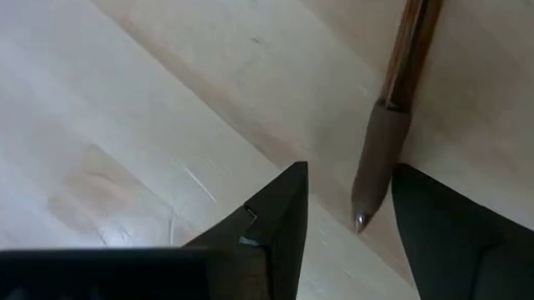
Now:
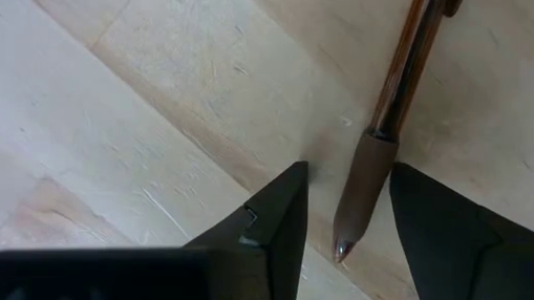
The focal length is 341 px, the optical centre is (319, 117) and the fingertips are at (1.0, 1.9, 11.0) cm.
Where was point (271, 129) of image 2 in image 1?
[289, 99]
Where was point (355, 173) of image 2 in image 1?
[369, 144]
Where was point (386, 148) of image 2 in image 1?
[399, 119]
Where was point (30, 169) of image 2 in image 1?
[77, 137]
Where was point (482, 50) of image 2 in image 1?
[506, 10]
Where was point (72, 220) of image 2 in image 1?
[117, 184]
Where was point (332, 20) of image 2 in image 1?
out of view
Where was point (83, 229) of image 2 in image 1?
[126, 192]
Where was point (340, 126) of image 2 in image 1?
[356, 95]
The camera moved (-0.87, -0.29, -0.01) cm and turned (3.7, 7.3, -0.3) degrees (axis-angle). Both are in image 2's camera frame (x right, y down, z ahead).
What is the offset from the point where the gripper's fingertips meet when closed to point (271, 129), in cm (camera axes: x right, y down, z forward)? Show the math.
Match in image 1: (289, 99)
Lens distortion: small
With the camera's turn undone = (289, 99) rotated by (-3.7, -7.3, 0.3) degrees = (245, 121)
Disparity in x = 245 - 271 = -26 px
Pixels from centre = 245 - 319 = -74 px
Depth = (focal length * move right - pixels from centre * move ahead) / disparity = (341 * (-0.87) - (-74) * (-0.01)) / (-26) = (-296.67 - 0.74) / (-26) = -297.41 / (-26) = 11.4 cm
Right of the camera = (x - centre x) * depth / focal length = (271 - 319) * 11.4 / 341 = -1.6 cm
Down from the camera = (y - centre y) * depth / focal length = (129 - 117) * 11.4 / 341 = 0.4 cm
Offset = (right, down, depth) - fingertips = (-1.6, 0.4, 11.4) - (1.0, 1.9, 11.0) = (-2.6, -1.5, 0.4) cm
If I closed now, would that point be between the fingertips? maybe
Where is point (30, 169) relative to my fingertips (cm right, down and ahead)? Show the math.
Match in image 1: (77, 137)
Lens distortion: small
With the camera's turn undone = (77, 137) rotated by (-3.7, -7.3, 0.3) degrees = (3, 161)
Disparity in x = 3 - 30 = -27 px
Pixels from centre = 3 - 319 = -316 px
Depth = (focal length * move right - pixels from centre * move ahead) / disparity = (341 * (-0.87) - (-316) * (-0.01)) / (-27) = (-296.67 - 3.16) / (-27) = -299.83 / (-27) = 11.1 cm
Right of the camera: about -9.6 cm
Down from the camera: about 1.7 cm
Offset = (right, down, depth) - fingertips = (-9.6, 1.7, 11.1) - (1.0, 1.9, 11.0) = (-10.6, -0.2, 0.1) cm
If I closed now, would that point be between the fingertips? no
